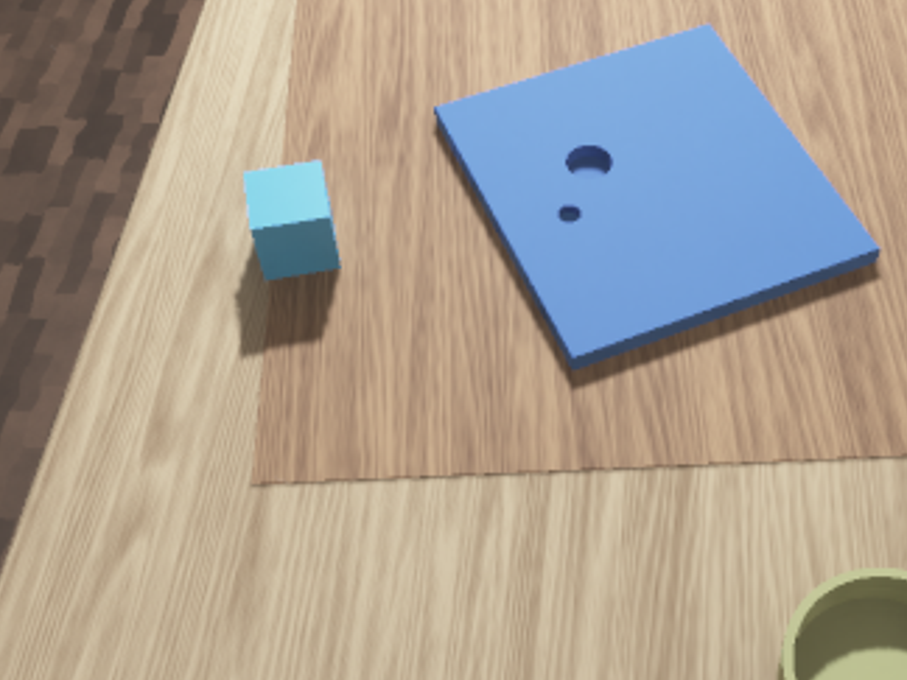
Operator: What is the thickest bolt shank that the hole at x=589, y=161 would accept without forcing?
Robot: ~2 cm.
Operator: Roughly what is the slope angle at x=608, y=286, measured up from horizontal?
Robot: ~0°.
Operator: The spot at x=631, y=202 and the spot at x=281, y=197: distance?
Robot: ~15 cm.
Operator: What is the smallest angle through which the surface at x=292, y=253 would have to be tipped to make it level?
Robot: ~90°.
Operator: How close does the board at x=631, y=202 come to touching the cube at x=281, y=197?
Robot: ~6 cm.
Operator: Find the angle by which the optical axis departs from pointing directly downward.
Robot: ~37°.
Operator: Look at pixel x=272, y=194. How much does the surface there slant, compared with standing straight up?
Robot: ~90°.
